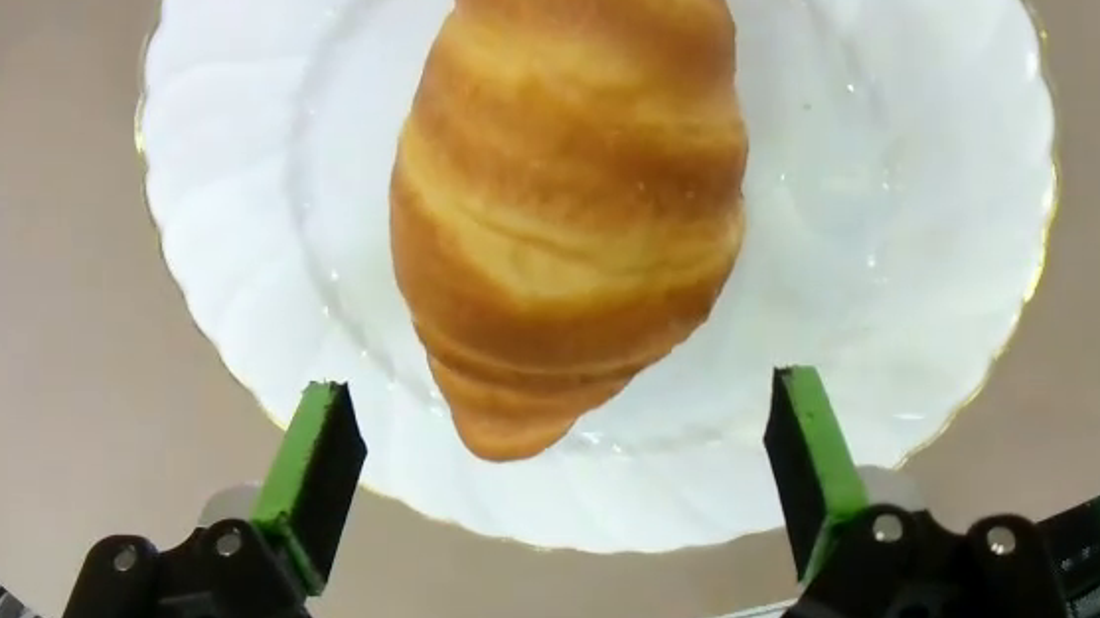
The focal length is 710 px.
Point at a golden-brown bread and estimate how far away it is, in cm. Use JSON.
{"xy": [573, 149], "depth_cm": 11.1}
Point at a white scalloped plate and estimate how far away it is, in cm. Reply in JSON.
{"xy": [893, 89], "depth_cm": 13.1}
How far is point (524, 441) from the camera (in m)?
0.170
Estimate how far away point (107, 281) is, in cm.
20.5
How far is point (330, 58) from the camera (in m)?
0.144
